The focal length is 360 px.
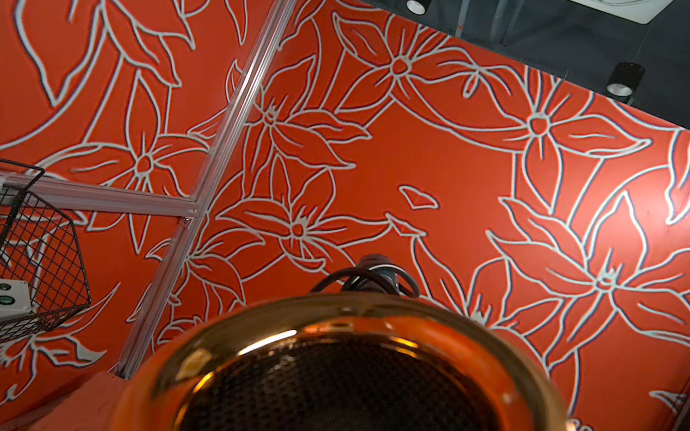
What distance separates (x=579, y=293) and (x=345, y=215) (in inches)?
18.37

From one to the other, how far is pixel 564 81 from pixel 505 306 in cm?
41.8

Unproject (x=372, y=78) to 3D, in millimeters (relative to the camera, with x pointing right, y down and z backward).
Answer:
(57, -272, -770)

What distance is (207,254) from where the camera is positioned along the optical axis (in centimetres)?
82.8

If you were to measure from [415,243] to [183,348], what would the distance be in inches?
26.76

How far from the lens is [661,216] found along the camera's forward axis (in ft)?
2.160

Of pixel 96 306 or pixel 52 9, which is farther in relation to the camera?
pixel 96 306

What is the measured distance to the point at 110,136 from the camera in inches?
21.75

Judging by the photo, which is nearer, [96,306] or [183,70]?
[183,70]

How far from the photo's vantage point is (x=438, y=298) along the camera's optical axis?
0.726 meters

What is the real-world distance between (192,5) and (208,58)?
0.316 ft

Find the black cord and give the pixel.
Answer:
(366, 274)

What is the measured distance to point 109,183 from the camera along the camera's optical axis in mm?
588

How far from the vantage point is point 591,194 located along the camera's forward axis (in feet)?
2.233

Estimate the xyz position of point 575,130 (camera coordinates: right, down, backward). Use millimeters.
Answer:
(435, -150, -690)

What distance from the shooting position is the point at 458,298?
71.9 cm

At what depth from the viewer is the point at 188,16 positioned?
59.7 cm

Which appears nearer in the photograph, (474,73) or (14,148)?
(14,148)
